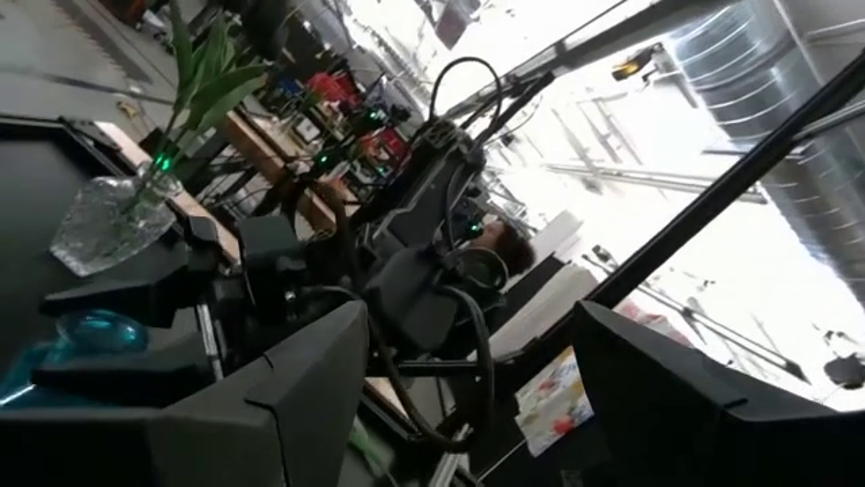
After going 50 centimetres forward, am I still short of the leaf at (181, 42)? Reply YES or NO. NO
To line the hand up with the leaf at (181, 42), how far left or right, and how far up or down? 23.5 centimetres left; 9.4 centimetres up
